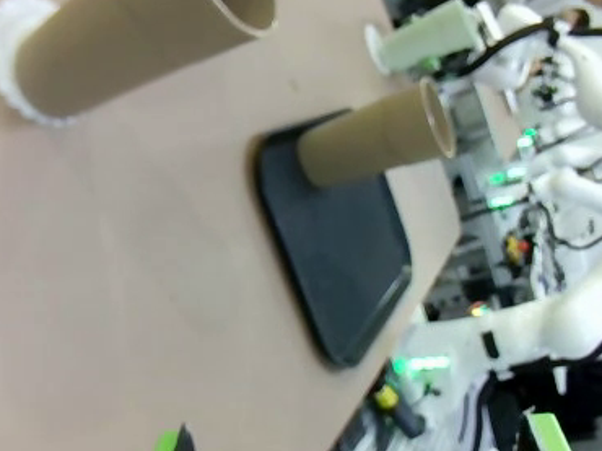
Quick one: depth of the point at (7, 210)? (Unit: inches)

About 12.7 in

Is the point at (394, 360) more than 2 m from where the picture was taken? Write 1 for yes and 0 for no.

0

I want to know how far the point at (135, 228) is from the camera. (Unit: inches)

About 16.3 in

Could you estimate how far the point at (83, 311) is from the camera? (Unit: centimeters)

About 35.4 cm

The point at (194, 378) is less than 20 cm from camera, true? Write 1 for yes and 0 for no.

0

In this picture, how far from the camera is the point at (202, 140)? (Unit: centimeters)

About 51.1 cm

